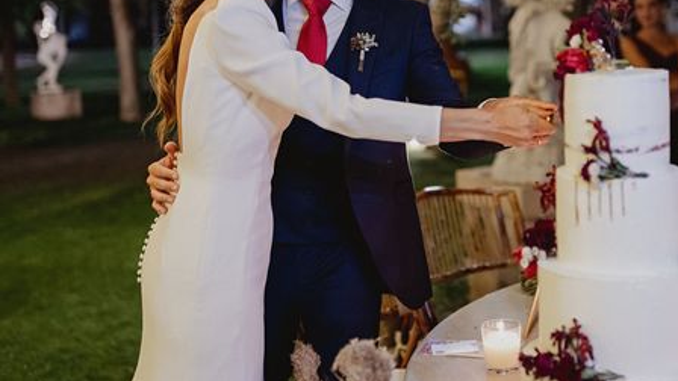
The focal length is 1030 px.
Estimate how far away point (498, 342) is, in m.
2.77
